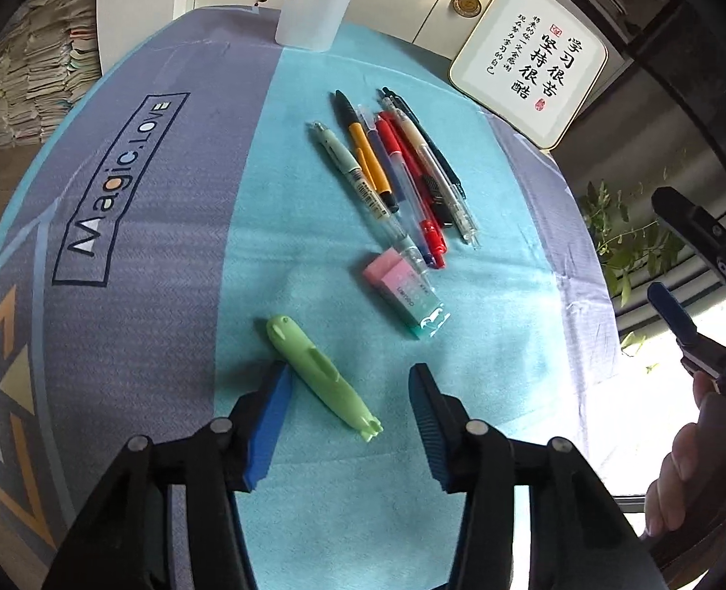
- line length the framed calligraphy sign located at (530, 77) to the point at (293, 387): 18.0in.
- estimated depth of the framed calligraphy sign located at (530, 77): 10.9in.
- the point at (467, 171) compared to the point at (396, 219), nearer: The point at (396, 219).
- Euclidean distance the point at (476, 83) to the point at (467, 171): 7.8in.
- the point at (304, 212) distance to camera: 6.1in.
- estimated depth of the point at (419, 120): 9.3in.
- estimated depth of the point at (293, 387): 4.8in.
